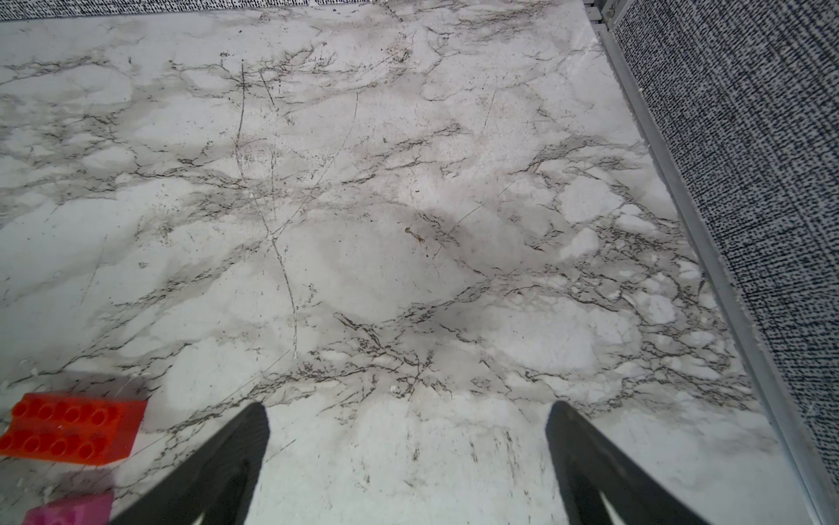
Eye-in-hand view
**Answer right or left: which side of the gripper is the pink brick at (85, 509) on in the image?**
left

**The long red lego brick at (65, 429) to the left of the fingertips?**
Yes.

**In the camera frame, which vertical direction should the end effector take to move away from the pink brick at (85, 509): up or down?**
up

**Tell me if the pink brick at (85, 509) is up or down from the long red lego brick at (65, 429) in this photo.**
down

